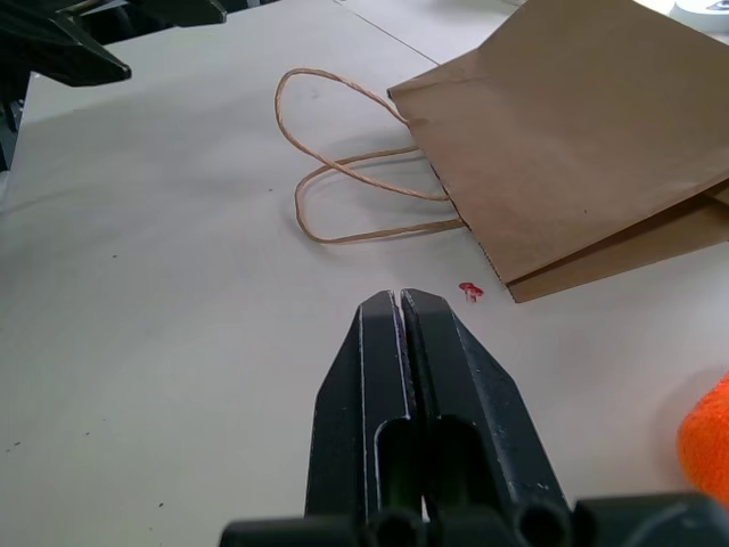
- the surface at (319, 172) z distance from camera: 12.0 in
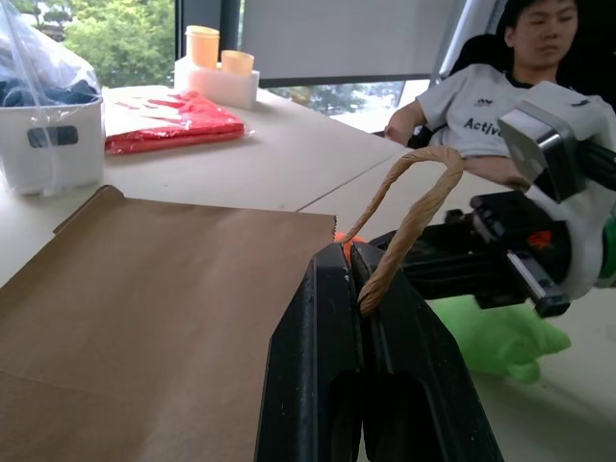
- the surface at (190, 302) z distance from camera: 5.6 in
